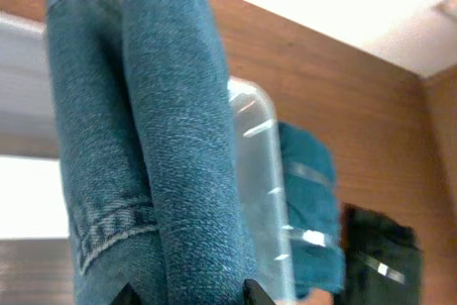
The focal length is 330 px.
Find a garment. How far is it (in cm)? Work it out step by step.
Position in the image: (308, 165)
Endpoints: (305, 130), (321, 288)
Apparent size = √((321 − 305)² + (288 − 130)²) = 159 px
True size ≈ 17.7 cm
Depth = focal length × true size ÷ apparent size = 330 × 17.7 ÷ 159 = 36.7 cm
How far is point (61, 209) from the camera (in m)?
0.300
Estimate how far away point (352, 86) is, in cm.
58.3
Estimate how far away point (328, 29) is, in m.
0.573
